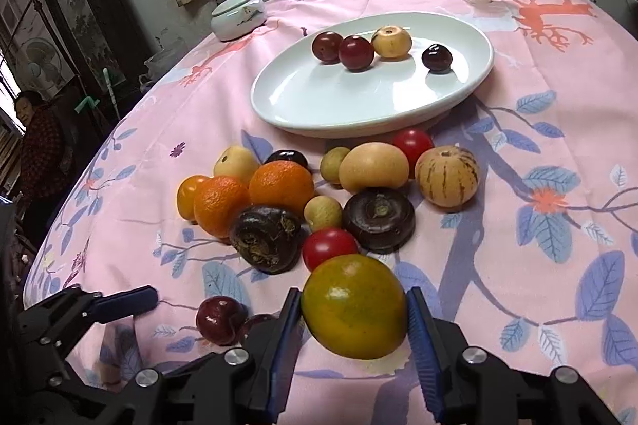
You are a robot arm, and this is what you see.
Prompt: Is the spotted yellow fruit at 448,174 narrow enough to grasp if the fingers open to 2 centimetres? Yes or no?
Response: No

Prompt: Relative to the yellow-green fruit at 322,211, is the pink cloth at 607,248 on the left or the right in the image?
Response: right

Prompt: To reach the spotted yellow fruit at 448,174, does the pink cloth at 607,248 need to go left or right, judging by the image?
Response: left

Prompt: Benchmarked against the yellow-green fruit at 322,211, is the plate at 302,95 farther or closer from the viewer's standpoint?
Response: farther

Prompt: For the spotted yellow fruit at 448,174 to reach the plate at 302,95, which vertical direction in the image does it need to move?
Response: up

Prompt: Is the plate at 302,95 on the right-hand or left-hand side of the pink cloth at 607,248 in this picture?
Response: left

